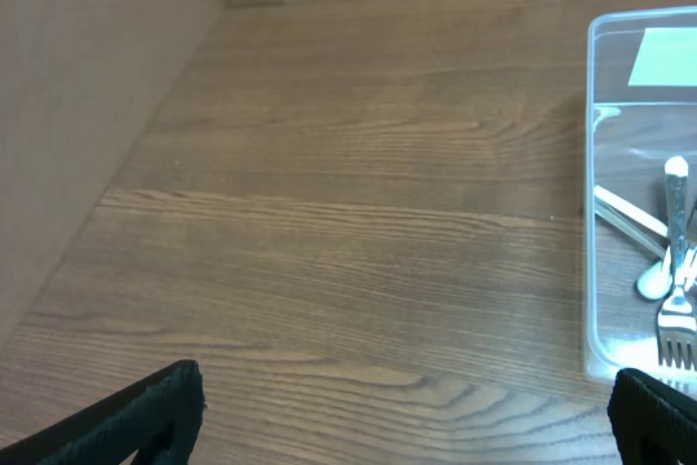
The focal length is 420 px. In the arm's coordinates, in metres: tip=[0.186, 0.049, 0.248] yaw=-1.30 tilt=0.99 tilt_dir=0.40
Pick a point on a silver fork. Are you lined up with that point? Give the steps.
Silver fork: at (675, 318)
Where the gripper would land if lowered straight down: (468, 448)
Gap right in the image ≈ 0.170 m
Gap up in the image ≈ 0.092 m
Image right, in the arm's axes = (cos(yaw), sin(yaw)) = (cos(-1.30), sin(-1.30)) = (0.267, -0.964)
Image up, in the arm's axes = (-sin(yaw), cos(yaw)) = (0.964, 0.267)
Move = gap right × image right + gap up × image up = 0.170 × (0.267, -0.964) + 0.092 × (0.964, 0.267) = (0.134, -0.139) m
New position = tip + move = (0.186, 0.049) + (0.134, -0.139) = (0.320, -0.090) m
Distance to move = √(0.134² + (-0.139)²) = 0.193 m
Lined up (within 0.02 m)? 0.193 ≥ 0.02, so no
